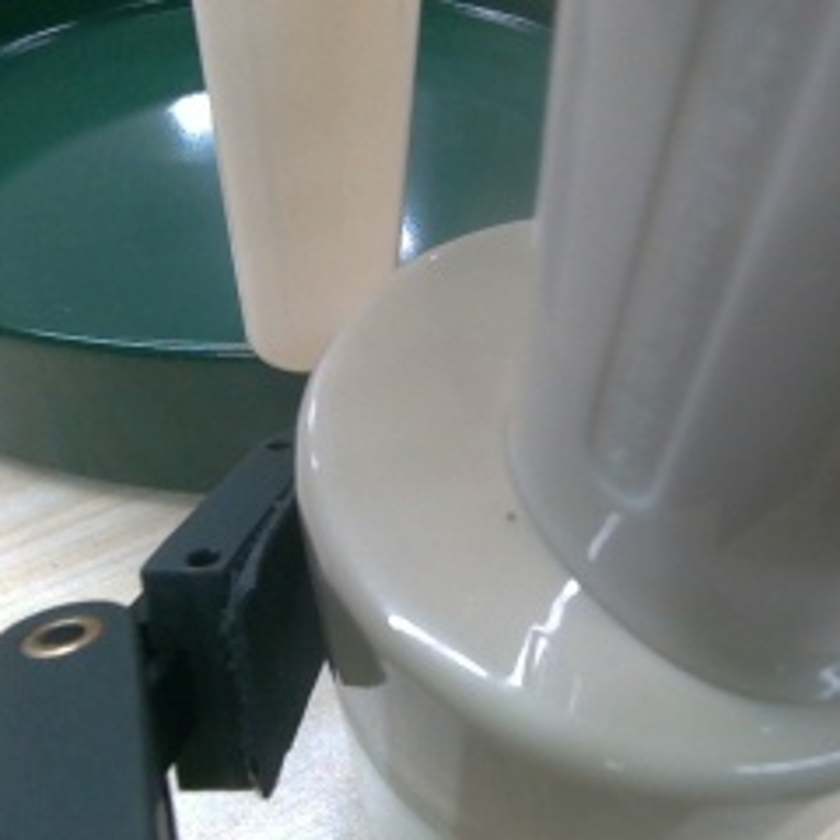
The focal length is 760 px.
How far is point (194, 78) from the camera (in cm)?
30.5
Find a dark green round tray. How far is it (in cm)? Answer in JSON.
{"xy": [8, 267], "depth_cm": 22.1}
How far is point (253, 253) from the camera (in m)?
0.088
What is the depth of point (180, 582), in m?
0.066
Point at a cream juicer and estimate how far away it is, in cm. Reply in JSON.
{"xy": [705, 600], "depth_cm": 4.5}
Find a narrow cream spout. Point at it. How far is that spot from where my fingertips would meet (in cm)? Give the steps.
Where the fingertips would meet: pixel (586, 470), depth ≈ 11.4 cm
Narrow cream spout: pixel (306, 267), depth ≈ 8.8 cm
Forward = object depth - fingertip depth = 8.8 - 11.4 = -2.6 cm
Right of the fingertips ≈ -3.5 cm
Down from the fingertips ≈ -2.5 cm
Total distance = sqrt(forward^2 + right^2 + down^2) = sqrt((-2.6)^2 + (-3.5)^2 + (-2.5)^2) = 5.0 cm
